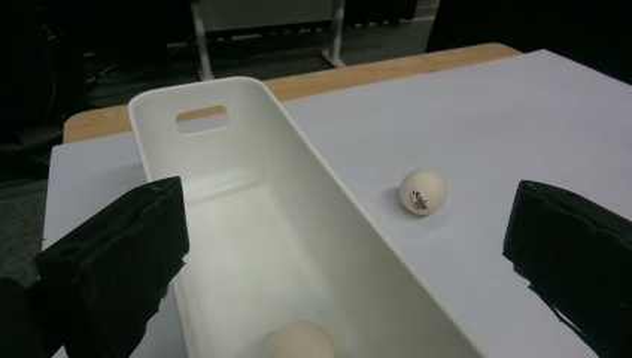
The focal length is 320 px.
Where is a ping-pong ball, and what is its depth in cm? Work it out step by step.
Position in the image: (424, 187)
Edges: (400, 193), (446, 193)
Span in pixels = 446 - 400 = 46 px
Physical span: about 3.9 cm
Distance from the camera = focal length * physical span / span in pixels = 320 * 3.9 / 46 = 27.1 cm
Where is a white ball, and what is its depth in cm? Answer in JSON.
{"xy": [301, 339], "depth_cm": 17.8}
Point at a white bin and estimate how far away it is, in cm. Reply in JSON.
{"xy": [292, 260], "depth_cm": 24.9}
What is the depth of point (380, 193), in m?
0.310
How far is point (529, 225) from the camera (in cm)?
7.3
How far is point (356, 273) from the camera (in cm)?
19.0
